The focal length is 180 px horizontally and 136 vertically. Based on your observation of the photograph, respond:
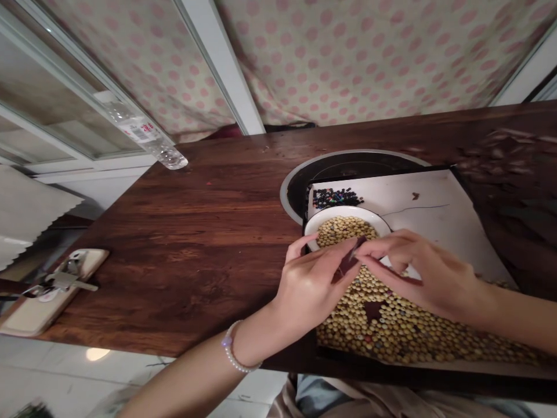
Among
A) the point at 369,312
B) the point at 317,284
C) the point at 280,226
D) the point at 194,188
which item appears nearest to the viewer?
the point at 317,284

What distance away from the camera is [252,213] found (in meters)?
0.364

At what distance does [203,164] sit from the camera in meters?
0.551

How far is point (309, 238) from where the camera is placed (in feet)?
0.657

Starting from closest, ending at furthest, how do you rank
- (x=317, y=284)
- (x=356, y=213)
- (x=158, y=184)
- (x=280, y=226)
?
(x=317, y=284) → (x=356, y=213) → (x=280, y=226) → (x=158, y=184)

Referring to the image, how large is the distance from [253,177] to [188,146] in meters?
0.428

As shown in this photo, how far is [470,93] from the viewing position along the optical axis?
1.546 feet

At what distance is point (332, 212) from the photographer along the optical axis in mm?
270

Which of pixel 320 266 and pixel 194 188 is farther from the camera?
pixel 194 188

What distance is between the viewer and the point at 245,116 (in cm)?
56.8

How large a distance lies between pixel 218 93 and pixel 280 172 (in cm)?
37.8

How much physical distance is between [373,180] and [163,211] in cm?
44.9

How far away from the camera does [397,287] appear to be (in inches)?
6.10

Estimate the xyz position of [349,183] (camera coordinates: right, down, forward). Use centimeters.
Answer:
(14.1, -6.6, 34.6)

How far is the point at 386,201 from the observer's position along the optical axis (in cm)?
29.8

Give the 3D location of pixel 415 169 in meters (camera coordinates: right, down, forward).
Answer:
(0.268, -0.102, 0.334)

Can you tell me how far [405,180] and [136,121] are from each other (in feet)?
1.904

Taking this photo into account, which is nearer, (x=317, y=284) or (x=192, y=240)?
(x=317, y=284)

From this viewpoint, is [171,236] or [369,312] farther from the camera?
[171,236]

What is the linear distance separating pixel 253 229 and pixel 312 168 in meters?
0.229

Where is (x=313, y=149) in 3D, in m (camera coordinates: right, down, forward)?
(0.096, -0.209, 0.481)

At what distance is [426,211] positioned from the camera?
26.9cm

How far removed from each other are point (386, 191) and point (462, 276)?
0.768ft
